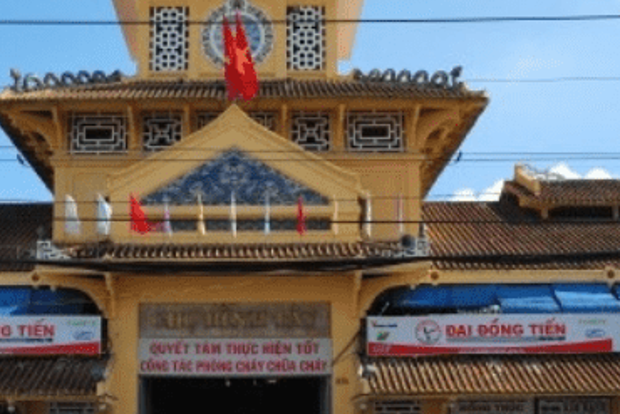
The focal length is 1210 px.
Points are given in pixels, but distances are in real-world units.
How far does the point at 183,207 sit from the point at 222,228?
1006 mm

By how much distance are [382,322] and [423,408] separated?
211 centimetres

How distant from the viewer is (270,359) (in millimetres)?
27092

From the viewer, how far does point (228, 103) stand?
2823 centimetres

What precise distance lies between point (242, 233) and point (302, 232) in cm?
135

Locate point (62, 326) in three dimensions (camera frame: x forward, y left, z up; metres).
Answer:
(26.48, 5.45, -2.62)

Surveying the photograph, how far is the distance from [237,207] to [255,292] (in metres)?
1.98

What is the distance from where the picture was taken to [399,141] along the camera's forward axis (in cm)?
2932

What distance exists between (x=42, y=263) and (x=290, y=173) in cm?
589

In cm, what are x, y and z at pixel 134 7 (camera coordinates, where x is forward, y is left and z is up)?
(3149, 456, 519)

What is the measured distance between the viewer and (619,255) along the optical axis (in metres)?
18.3

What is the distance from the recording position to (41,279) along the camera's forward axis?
27.8 m

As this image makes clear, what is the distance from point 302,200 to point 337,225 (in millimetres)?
987

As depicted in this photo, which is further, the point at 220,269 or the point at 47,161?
the point at 47,161

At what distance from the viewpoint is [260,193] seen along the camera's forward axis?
89.8 ft

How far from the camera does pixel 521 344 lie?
2686cm

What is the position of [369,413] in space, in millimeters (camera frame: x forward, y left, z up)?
(26901, -1320, -4586)

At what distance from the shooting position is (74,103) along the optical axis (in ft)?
92.4

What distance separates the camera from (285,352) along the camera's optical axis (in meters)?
27.2
